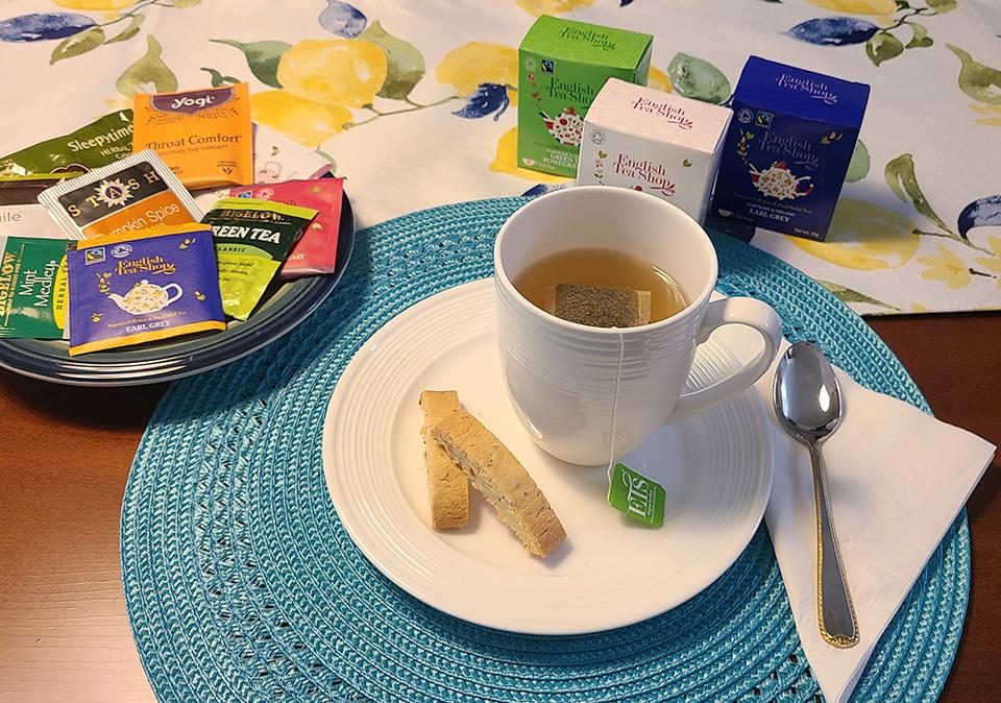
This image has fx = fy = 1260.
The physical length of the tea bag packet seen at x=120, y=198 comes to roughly 8 cm.
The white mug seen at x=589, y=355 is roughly 12 cm across.
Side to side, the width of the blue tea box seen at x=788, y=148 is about 7 cm.
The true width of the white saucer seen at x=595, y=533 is 19 cm.
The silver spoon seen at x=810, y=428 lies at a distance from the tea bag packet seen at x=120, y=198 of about 37 cm.
